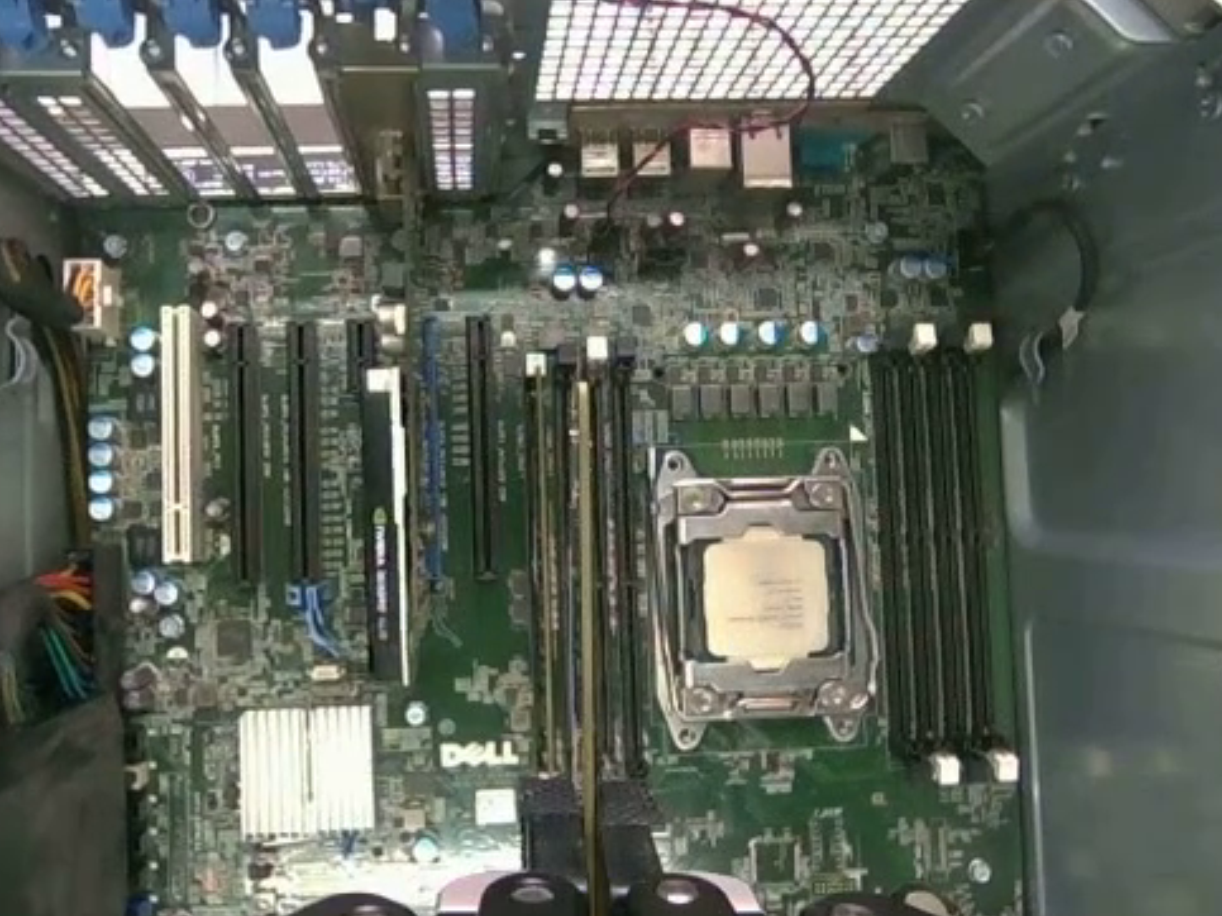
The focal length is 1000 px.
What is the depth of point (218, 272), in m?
0.349
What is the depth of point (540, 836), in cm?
14.5
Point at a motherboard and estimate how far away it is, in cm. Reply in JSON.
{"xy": [552, 479], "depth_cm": 35.0}
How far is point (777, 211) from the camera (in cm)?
35.9
